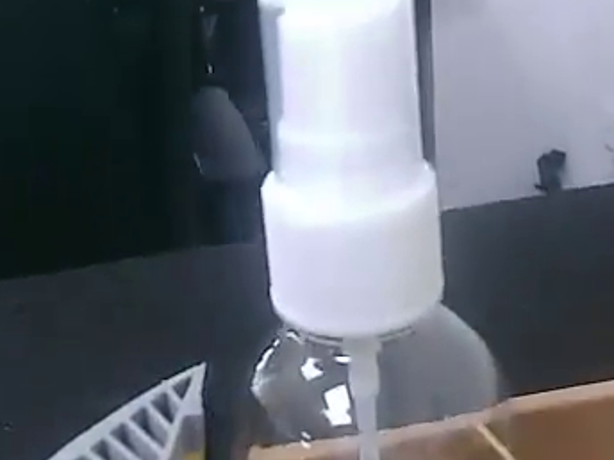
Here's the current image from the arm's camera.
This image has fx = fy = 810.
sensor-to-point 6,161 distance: 55 centimeters.
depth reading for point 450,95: 190 centimeters.
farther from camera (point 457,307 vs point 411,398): Point 457,307.
